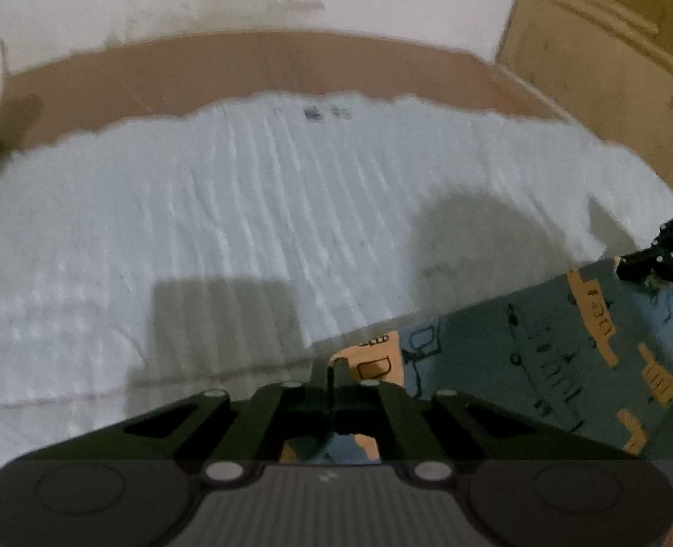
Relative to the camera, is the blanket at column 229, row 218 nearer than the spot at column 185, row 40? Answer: yes
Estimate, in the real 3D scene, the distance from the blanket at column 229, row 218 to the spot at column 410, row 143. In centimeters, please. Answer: 21.9 cm
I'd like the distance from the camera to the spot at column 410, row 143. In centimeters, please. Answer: 36.7 cm
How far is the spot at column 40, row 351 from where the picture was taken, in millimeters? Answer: 164 mm
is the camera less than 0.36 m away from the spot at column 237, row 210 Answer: yes
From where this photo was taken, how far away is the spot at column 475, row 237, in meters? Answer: 0.287 m
